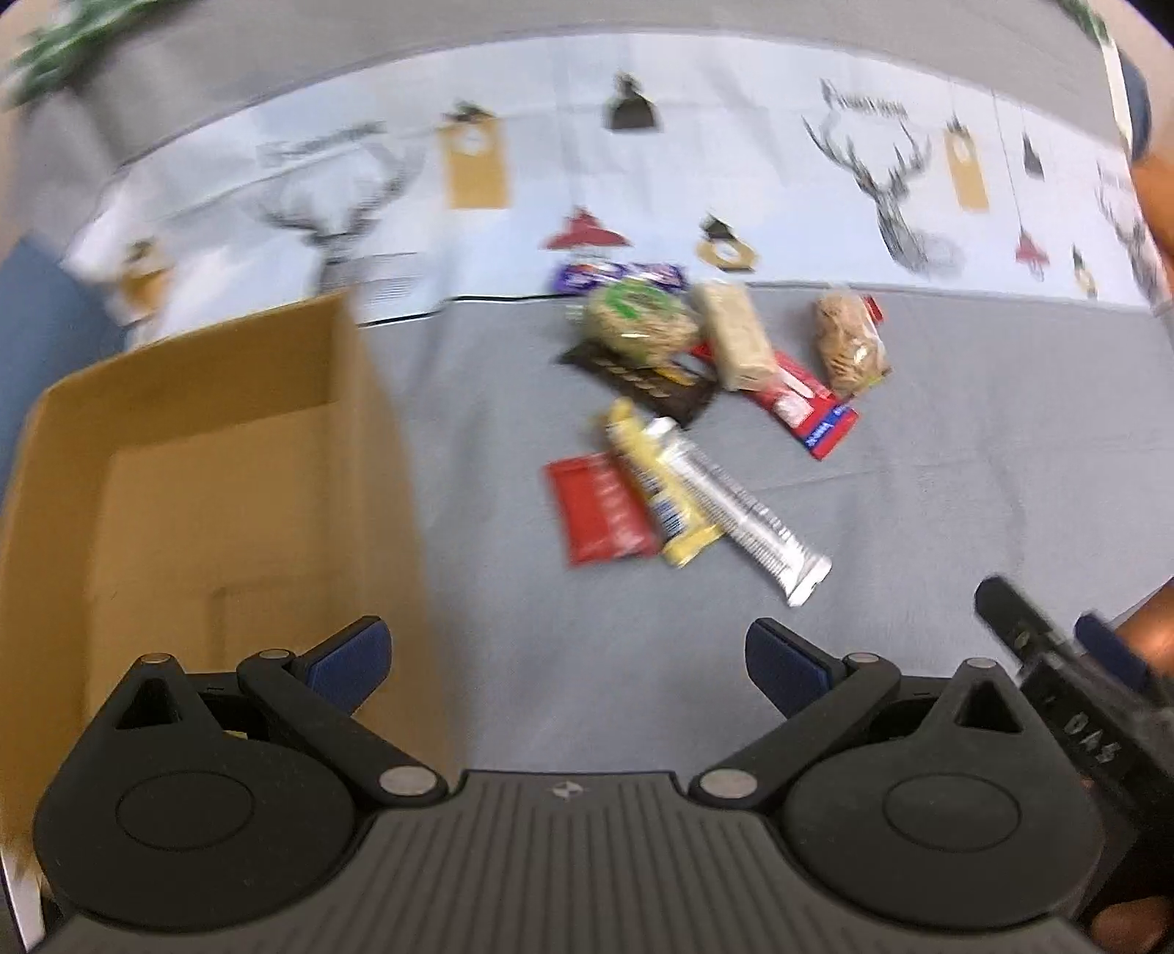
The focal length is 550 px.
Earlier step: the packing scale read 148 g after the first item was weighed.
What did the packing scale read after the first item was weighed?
148 g
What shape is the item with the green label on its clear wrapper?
It is roundish, like a thick disc.
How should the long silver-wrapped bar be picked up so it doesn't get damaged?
Gently, gripping across its middle
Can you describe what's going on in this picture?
A black gripper with blue pads is held open over a table covered in grey fabric. Several small wrapped items lie in a loose group in front of it, and an open cardboard box stands on the left. A white strip printed with deer heads and hanging lamps runs across the back.
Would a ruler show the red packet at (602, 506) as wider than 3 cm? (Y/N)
Y
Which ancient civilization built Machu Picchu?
Machu Picchu was built by the Inca, in the fifteenth century.
